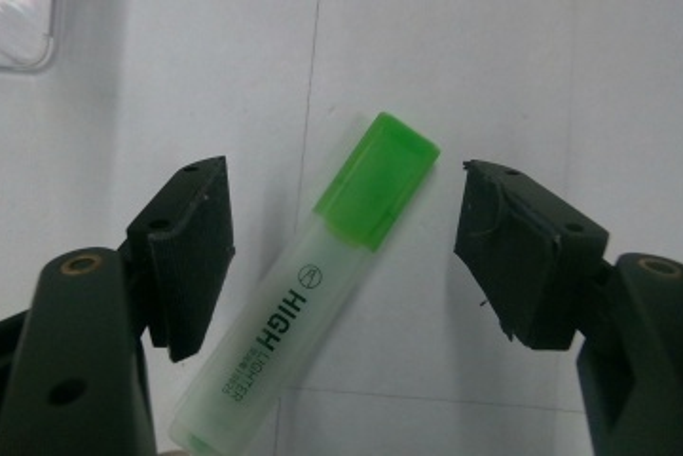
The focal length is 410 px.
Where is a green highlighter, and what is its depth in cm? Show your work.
Location: (260, 356)
Endpoints: (269, 270), (335, 315)
Span in pixels = sqrt((335 - 269)^2 + (315 - 270)^2) = 80 px
True span: about 2.5 cm
Distance = focal length * true span / span in pixels = 410 * 2.5 / 80 = 12.8 cm
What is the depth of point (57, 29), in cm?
14.3
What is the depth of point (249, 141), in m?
0.142
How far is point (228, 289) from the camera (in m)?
0.138
